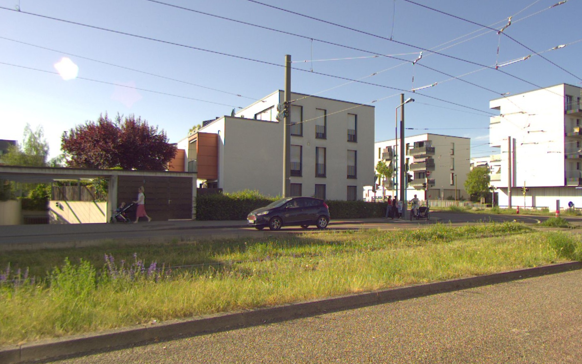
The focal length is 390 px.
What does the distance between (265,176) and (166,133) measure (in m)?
7.81

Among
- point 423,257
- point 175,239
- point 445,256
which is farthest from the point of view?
point 175,239

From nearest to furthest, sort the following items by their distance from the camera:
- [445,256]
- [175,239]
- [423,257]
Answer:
[445,256] < [423,257] < [175,239]

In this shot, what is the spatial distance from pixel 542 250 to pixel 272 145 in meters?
22.0

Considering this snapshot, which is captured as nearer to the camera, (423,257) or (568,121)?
(423,257)

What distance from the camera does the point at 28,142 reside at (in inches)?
2016

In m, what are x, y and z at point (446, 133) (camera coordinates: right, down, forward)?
(30.81, -9.12, 77.73)

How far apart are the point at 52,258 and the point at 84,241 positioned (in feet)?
10.2

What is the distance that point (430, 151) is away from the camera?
7545 cm

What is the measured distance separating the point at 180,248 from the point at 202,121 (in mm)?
25438

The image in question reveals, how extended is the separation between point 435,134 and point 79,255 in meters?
76.3

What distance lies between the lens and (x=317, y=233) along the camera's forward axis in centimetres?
1426

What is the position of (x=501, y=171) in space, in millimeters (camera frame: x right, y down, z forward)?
(32208, -1468, 60077)

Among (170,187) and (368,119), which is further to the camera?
(368,119)

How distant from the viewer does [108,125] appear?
92.6 feet

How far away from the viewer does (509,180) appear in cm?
5879

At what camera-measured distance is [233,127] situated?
27235 millimetres

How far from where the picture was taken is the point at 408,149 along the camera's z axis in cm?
7734

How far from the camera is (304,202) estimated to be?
703 inches

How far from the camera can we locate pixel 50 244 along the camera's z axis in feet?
34.8

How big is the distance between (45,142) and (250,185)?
37.0 metres

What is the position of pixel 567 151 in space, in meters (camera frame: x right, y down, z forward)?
(38.00, -4.00, 53.84)

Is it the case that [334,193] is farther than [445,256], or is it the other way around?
[334,193]
